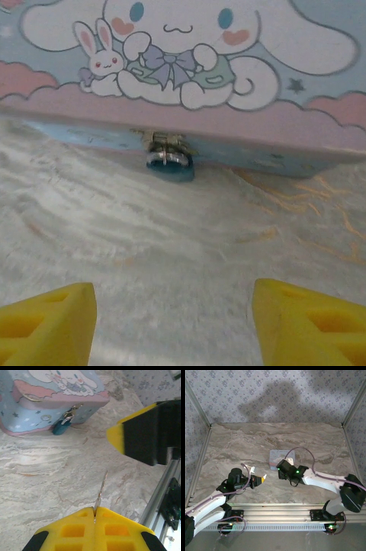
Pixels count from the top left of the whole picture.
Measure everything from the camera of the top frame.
**To center the cartoon tin @ 178,76 on the gripper's axis, what sideways and vertical motion is required? Use cm. No need to be exact. Answer in JSON. Positive means right and down.**
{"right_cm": 0, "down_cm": -6}

**Looking at this wrist-camera photo, should the end effector go up or down to be pointed right at the small dark-blue padlock @ 170,166? Answer in JSON.**
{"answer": "up"}

**From the fingertips, how far forward (along the gripper axis) is the cartoon tin @ 178,76? Use cm. No need to be exact. Answer in JSON.**
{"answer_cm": 5}

**tcp to the small dark-blue padlock @ 170,166 along the approach axis, how far
Use cm. No need to be exact. Answer in JSON.**
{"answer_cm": 7}

